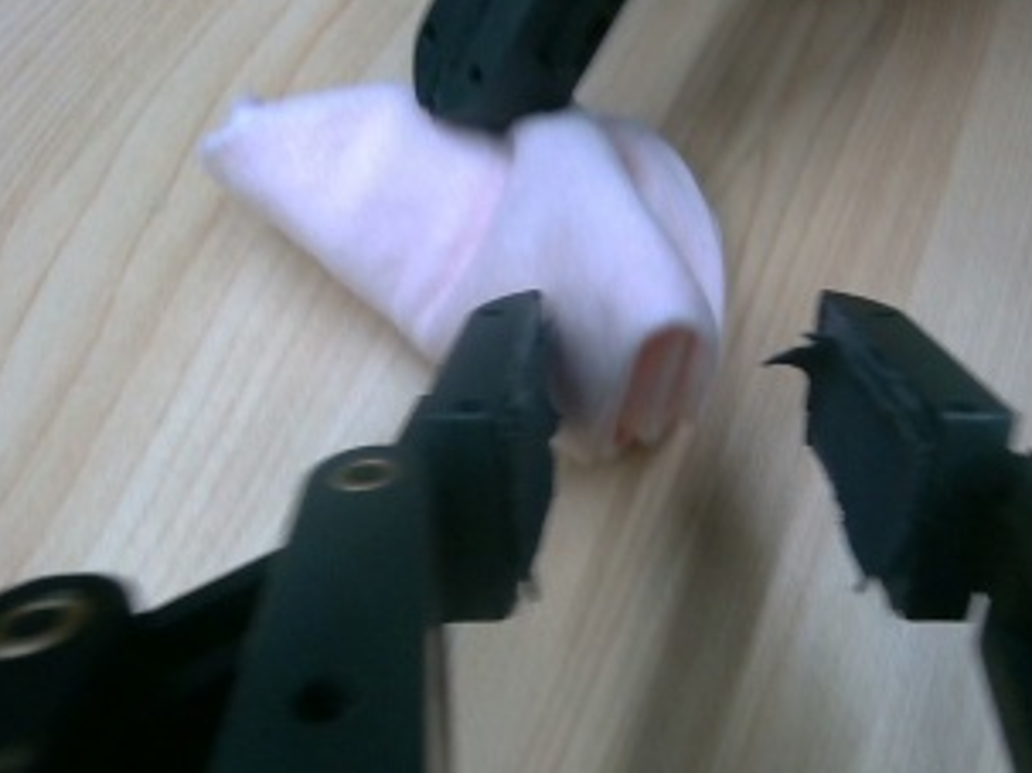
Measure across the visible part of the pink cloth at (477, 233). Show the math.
Actual size ≈ 4.3 cm
Opposite edges: (409, 339), (555, 114)
Apparent size = √((555 - 409)² + (339 - 114)²) = 268 px
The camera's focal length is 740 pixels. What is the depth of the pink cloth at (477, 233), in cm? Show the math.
Distance = focal length · actual size / apparent size = 740 · 4.3 / 268 = 11.9 cm
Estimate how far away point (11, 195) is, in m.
0.16
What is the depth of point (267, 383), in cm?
13.9
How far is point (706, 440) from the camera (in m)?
0.13
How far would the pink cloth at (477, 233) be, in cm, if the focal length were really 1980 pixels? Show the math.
Distance = focal length · actual size / apparent size = 1980 · 4.3 / 268 = 31.8 cm
